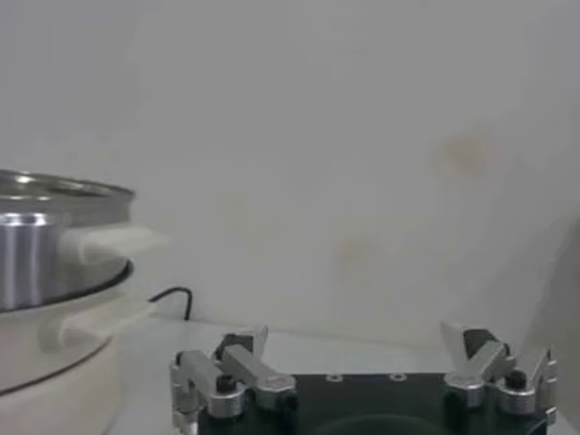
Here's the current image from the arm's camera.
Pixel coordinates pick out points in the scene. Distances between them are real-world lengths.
Prompt: how far between the spot at (90,83) and the spot at (122,408)
Response: 20.0 inches

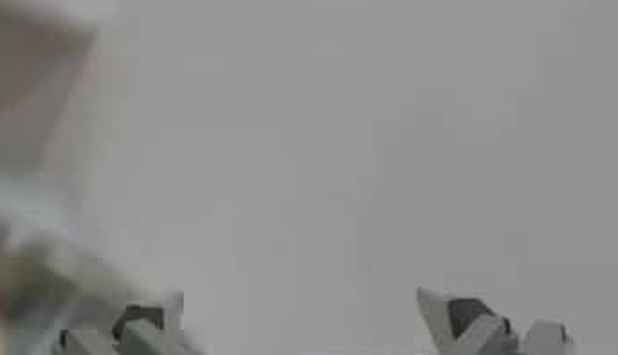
Prompt: how far between the spot at (222,65) and the spot at (364,339)
Response: 15.2 inches

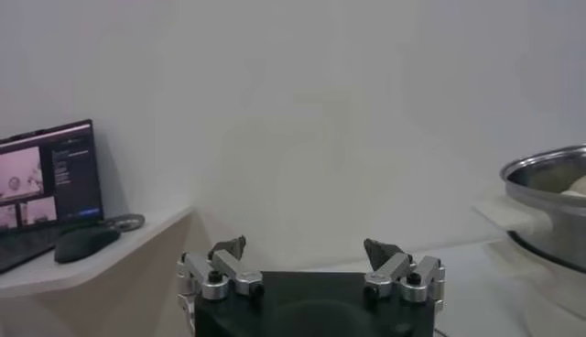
Prompt: how far between the spot at (252,148) and the spot at (130,67)
Response: 14.3 inches

